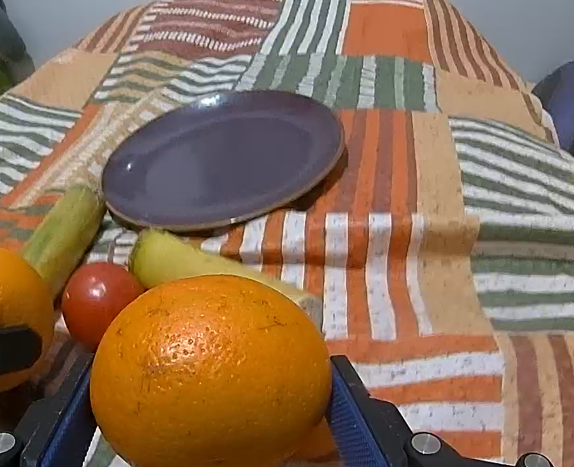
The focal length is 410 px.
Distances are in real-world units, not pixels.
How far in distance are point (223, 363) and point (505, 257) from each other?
20.8 cm

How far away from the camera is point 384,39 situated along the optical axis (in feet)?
1.585

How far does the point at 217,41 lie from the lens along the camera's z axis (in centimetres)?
51.9

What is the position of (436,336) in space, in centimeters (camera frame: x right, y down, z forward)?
(7.4, 4.8, 18.4)

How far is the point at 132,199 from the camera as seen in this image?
0.281 m

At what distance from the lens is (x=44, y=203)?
0.282m

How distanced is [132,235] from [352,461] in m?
0.217

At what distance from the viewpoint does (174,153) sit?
0.324m

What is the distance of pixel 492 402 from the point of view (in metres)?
0.153

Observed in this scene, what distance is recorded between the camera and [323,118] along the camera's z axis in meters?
0.323

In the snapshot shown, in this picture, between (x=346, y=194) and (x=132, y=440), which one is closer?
(x=132, y=440)

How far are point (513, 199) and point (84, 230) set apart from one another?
307mm

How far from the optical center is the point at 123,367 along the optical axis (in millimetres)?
80

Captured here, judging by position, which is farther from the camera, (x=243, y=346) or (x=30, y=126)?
(x=30, y=126)

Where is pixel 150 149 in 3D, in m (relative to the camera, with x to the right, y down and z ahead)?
(-0.115, -0.074, 0.333)

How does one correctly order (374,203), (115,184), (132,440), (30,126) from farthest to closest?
(30,126) > (115,184) > (374,203) > (132,440)

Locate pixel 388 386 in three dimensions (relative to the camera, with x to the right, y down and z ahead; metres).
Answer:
(0.047, 0.066, 0.167)

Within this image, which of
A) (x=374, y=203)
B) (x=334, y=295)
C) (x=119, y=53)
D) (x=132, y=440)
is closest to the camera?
(x=132, y=440)

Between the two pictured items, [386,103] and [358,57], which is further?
[358,57]

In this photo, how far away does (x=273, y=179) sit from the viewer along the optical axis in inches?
11.16

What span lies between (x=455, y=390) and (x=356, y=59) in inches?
15.88

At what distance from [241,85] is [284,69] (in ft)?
0.198

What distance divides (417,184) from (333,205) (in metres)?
0.067
